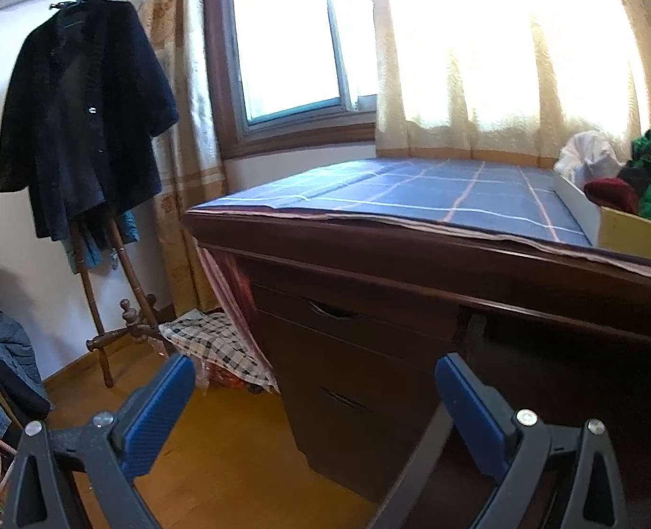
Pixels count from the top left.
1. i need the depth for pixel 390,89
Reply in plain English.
From the viewpoint of this photo, pixel 390,89 is 66.1 centimeters away.
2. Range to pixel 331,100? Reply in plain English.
The photo places pixel 331,100 at a depth of 89.9 centimeters.
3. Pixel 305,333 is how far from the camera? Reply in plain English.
Pixel 305,333 is at a depth of 39.7 centimeters.
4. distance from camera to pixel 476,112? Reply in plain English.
From the viewpoint of this photo, pixel 476,112 is 57.4 centimeters away.
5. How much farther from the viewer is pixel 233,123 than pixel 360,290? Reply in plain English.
The depth gap between pixel 360,290 and the farther pixel 233,123 is 88.5 centimeters.
